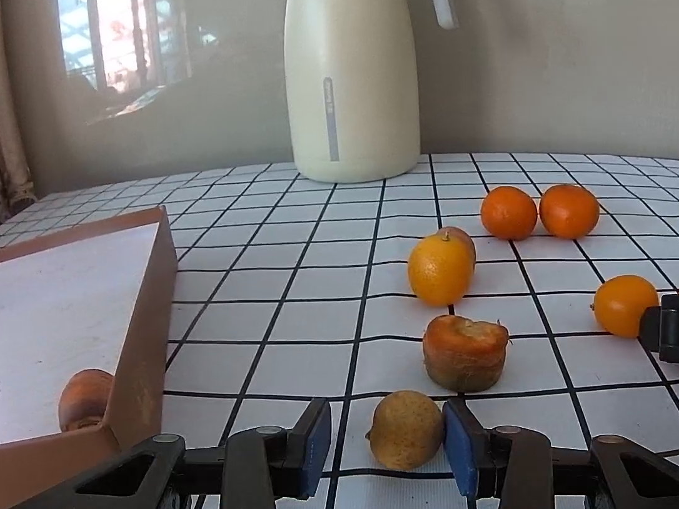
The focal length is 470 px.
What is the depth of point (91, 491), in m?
0.070
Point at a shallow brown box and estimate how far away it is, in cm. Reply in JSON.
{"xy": [137, 341], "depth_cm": 17.0}
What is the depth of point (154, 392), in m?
0.182
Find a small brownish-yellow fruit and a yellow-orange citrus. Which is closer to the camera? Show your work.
Small brownish-yellow fruit: at (406, 429), depth ~ 14.0 cm
Yellow-orange citrus: at (442, 269), depth ~ 23.3 cm
Compare the depths: 14.0 < 23.3
Closer to the camera: small brownish-yellow fruit
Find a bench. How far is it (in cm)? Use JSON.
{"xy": [668, 190], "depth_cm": 40.4}
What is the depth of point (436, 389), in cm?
19.4
